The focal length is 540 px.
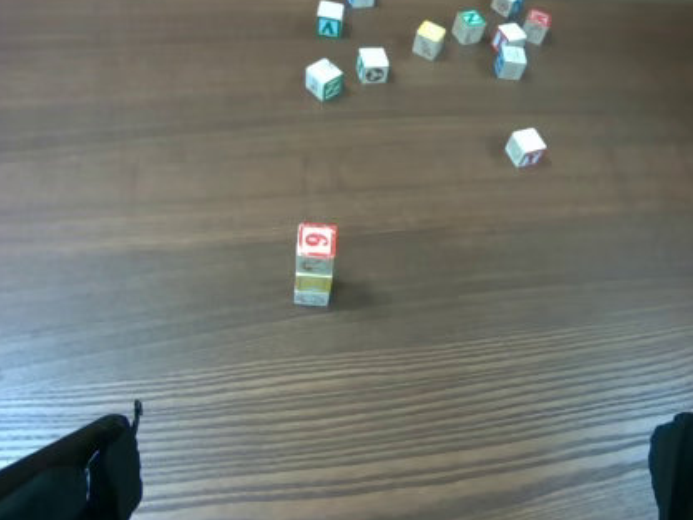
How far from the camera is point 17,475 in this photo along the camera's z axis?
7.5cm

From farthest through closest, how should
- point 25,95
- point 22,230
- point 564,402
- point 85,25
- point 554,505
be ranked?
point 85,25, point 25,95, point 22,230, point 564,402, point 554,505

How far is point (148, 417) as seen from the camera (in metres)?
0.45

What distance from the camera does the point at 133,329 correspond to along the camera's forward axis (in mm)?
478

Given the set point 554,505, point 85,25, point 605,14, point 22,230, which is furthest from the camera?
point 605,14

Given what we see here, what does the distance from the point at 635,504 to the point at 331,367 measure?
28.7cm

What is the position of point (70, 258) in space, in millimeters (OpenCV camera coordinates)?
(-242, -2, 504)

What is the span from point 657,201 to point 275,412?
1.615ft

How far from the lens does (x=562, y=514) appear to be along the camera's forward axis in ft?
1.41

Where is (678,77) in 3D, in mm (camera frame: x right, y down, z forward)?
(478, -264, 719)

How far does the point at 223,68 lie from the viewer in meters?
0.63

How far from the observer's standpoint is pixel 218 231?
1.739ft

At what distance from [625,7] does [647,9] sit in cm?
3.9

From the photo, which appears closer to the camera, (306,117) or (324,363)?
(324,363)

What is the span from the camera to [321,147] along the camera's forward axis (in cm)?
59.2

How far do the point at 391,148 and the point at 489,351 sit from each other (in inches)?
9.83

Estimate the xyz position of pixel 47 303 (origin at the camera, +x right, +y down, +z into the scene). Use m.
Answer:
(-0.250, 0.036, 0.483)

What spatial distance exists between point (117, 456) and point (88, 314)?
0.43 metres

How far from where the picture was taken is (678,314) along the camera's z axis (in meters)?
0.53

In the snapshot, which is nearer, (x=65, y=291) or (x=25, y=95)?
(x=65, y=291)

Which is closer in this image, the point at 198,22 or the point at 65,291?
the point at 65,291

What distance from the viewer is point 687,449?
3.27 inches

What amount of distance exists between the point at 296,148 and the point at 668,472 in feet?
1.75
